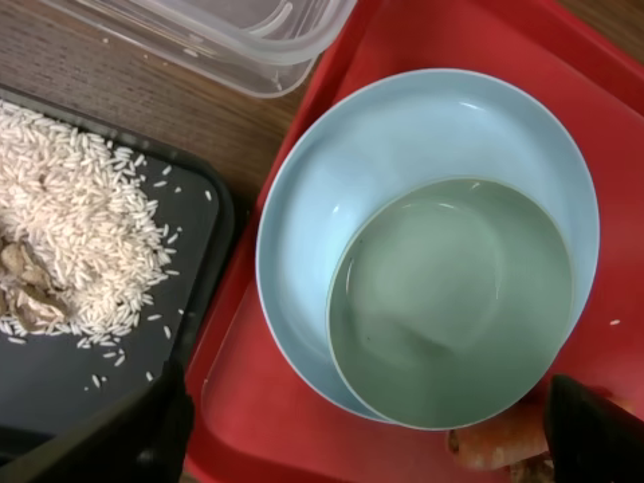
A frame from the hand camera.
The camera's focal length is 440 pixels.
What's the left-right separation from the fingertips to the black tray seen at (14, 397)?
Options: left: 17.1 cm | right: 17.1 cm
left: 17.1 cm

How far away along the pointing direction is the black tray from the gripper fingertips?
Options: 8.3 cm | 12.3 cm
8.3 cm

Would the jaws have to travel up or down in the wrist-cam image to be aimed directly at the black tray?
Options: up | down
down

